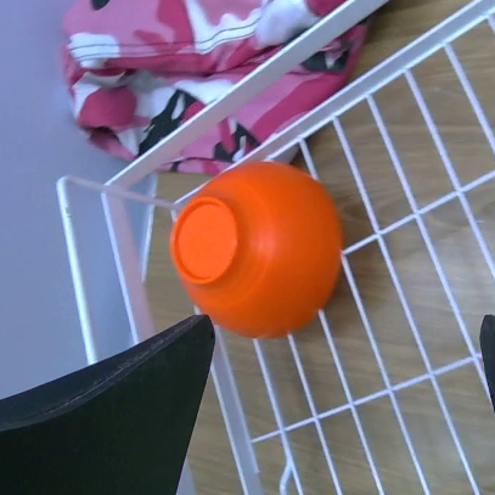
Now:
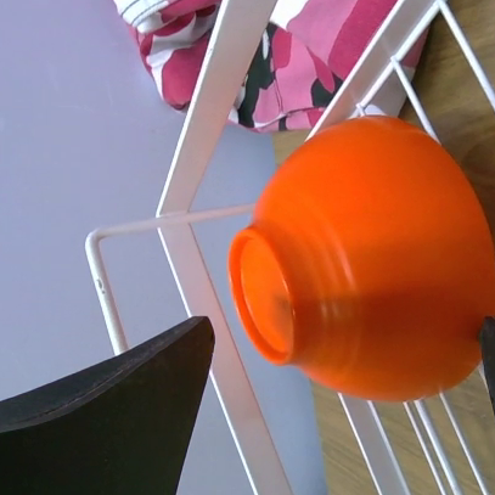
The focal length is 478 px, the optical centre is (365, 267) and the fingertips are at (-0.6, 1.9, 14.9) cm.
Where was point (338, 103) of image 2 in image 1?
[257, 153]
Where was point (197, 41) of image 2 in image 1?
[116, 88]
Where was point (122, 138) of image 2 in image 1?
[27, 134]
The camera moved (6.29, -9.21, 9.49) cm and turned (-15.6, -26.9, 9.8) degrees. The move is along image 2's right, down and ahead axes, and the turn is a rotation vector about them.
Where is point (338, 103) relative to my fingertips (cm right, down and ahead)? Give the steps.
Same point in image 1: (257, 153)
Lens distortion: small
With the camera's turn undone = (257, 153) rotated by (15.6, 26.9, -9.8) degrees = (454, 4)
Shift in x = 454 − 338 = 116 px
Pixels from centre = 454 − 365 = 89 px
Depth = (focal length × move right − pixels from centre × move ahead) ÷ shift = (478 × 6.29 − 89 × 9.49) ÷ 116 = (3006.62 − 844.61) ÷ 116 = 2162.01 ÷ 116 = 18.6 cm
Right of the camera = (x − centre x) × depth ÷ focal length = (338 − 365) × 18.6 ÷ 478 = -1.1 cm
Down from the camera = (y − centre y) × depth ÷ focal length = (103 − 267) × 18.6 ÷ 478 = -6.4 cm
Offset = (right, down, depth) − fingertips = (-1.1, -6.4, 18.6) − (-0.6, 1.9, 14.9) = (-0.5, -8.3, 3.7) cm
Between the fingers? no
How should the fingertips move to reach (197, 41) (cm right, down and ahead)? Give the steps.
Same point in image 1: (116, 88)
Lens distortion: small
With the camera's turn undone = (116, 88) rotated by (15.6, 26.9, -9.8) degrees = (309, -15)
Shift in x = 309 − 197 = 112 px
Pixels from centre = 309 − 365 = -56 px
Depth = (focal length × move right − pixels from centre × move ahead) ÷ shift = (478 × 6.29 − (-56) × 9.49) ÷ 112 = (3006.62 − (-531.44)) ÷ 112 = 3538.06 ÷ 112 = 31.6 cm
Right of the camera ≈ -11.2 cm
Down from the camera ≈ -15.1 cm
Offset = (right, down, depth) − fingertips = (-11.2, -15.1, 31.6) − (-0.6, 1.9, 14.9) = (-10.6, -17.0, 16.7) cm
Between the fingers? no
